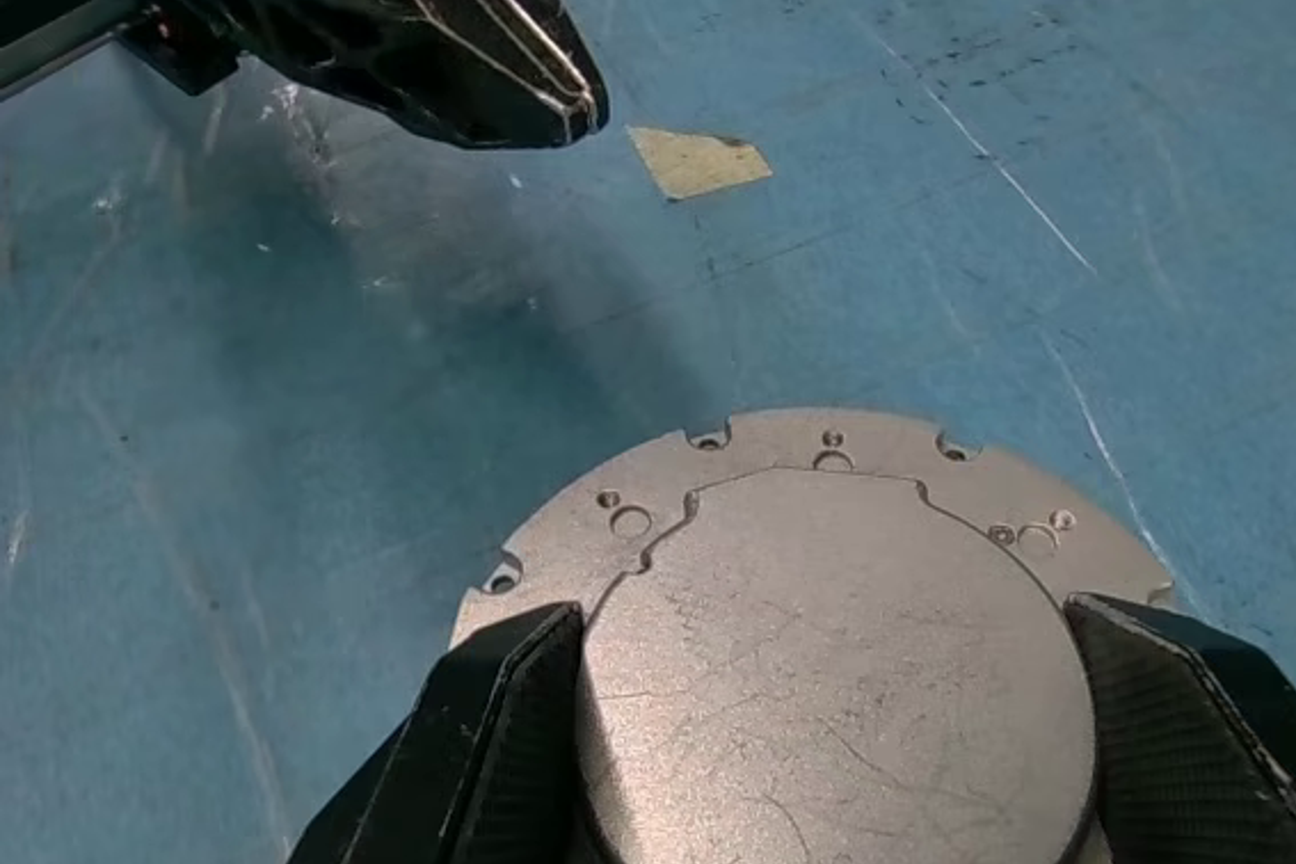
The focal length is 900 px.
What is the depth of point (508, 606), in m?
0.106
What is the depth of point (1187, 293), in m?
0.174
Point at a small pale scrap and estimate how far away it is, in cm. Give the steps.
Pixel: (693, 165)
Endpoints: (646, 162), (769, 176)
Size in pixels = √((769 − 646)² + (176 − 162)²) = 124 px
Physical size ≈ 2.8 cm
Depth = focal length × physical size / size in pixels = 900 × 2.8 / 124 = 20.3 cm
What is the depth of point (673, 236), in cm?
19.1
